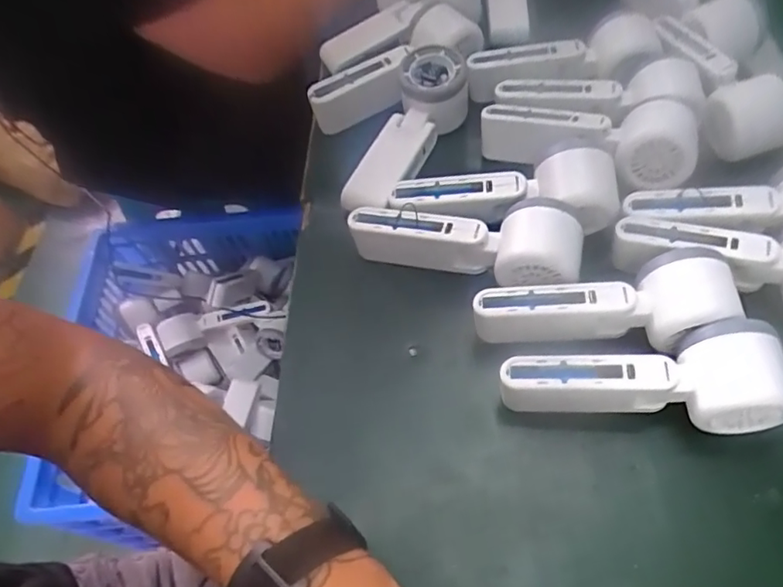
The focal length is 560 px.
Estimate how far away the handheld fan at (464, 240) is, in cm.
40.3
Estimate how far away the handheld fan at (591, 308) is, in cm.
36.4
